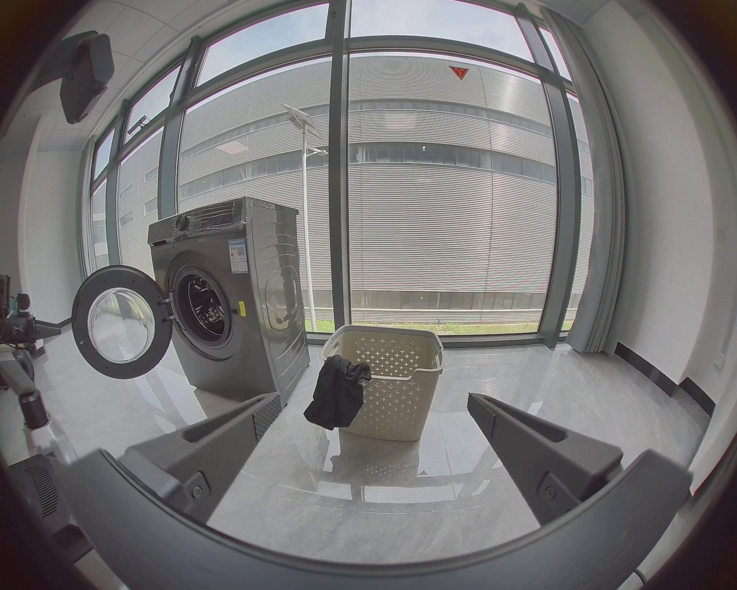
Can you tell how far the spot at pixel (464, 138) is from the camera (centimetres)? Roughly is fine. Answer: 91 centimetres.
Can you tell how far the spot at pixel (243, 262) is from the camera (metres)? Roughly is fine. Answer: 0.56 metres.
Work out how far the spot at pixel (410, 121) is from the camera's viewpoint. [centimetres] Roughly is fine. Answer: 91 centimetres.
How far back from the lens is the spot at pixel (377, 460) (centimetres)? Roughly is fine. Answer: 55 centimetres.
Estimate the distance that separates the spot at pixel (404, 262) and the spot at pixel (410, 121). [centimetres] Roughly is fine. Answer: 84 centimetres.
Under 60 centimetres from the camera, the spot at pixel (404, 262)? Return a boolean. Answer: False
